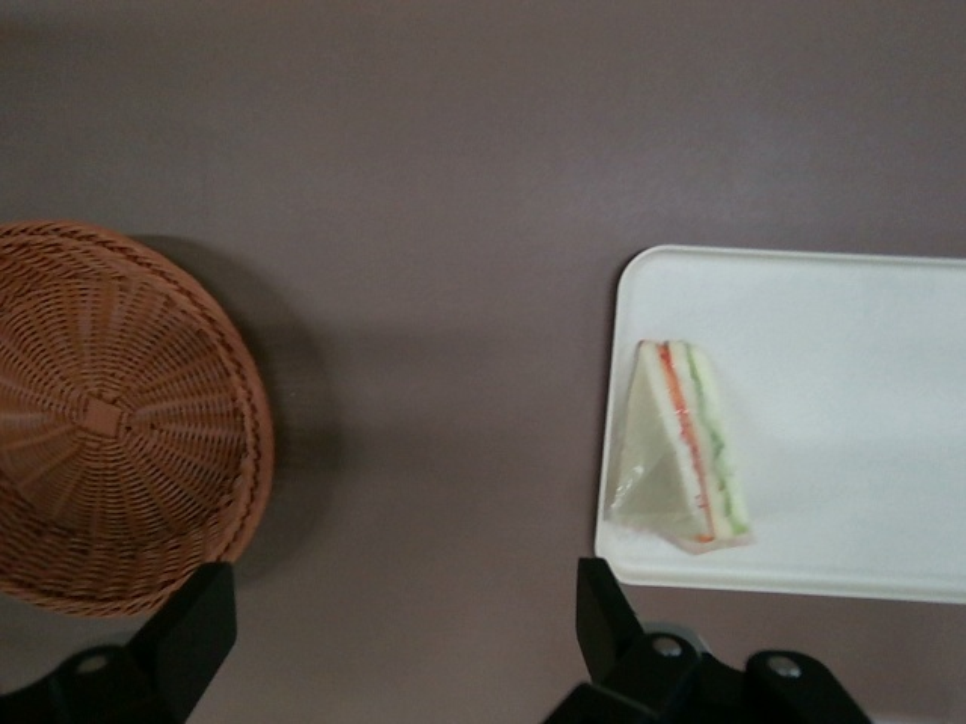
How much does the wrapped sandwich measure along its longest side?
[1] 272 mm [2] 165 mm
2

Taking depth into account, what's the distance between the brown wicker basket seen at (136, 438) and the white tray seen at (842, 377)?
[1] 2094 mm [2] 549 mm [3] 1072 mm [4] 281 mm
2

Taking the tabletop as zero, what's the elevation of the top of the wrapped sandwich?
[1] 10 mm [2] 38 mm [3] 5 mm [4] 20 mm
2

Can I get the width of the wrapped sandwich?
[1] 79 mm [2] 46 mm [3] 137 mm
1

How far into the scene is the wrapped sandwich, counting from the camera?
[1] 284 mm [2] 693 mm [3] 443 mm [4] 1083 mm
3

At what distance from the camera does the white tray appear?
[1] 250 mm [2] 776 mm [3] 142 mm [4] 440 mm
4

